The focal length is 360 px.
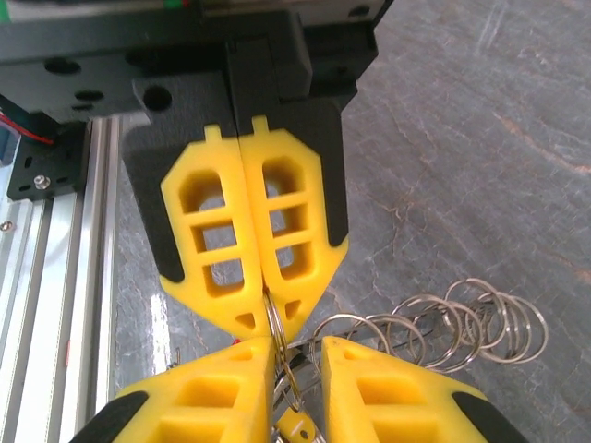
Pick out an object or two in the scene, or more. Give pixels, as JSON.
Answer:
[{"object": "ring", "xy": [274, 318]}, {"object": "yellow tag", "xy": [307, 431]}]

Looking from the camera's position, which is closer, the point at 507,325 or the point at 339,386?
the point at 339,386

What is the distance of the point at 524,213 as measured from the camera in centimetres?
30.6

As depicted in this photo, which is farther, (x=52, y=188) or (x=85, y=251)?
(x=52, y=188)

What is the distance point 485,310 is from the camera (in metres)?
0.256

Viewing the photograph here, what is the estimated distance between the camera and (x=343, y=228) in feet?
0.339

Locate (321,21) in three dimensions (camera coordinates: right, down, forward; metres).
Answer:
(0.006, -0.057, 0.103)

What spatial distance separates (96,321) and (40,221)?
0.125 metres

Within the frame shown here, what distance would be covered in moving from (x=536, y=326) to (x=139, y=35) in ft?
0.966

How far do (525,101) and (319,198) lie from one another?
38.7 centimetres

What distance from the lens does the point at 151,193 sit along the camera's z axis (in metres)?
0.086

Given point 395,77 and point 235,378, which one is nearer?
point 235,378

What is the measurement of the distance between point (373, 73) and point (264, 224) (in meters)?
0.379

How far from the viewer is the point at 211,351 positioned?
258 millimetres

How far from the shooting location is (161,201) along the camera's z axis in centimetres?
8.8

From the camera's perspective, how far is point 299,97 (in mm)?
90

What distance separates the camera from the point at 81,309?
0.282 meters

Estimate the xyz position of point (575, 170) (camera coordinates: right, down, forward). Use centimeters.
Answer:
(25.3, -4.4, 32.7)
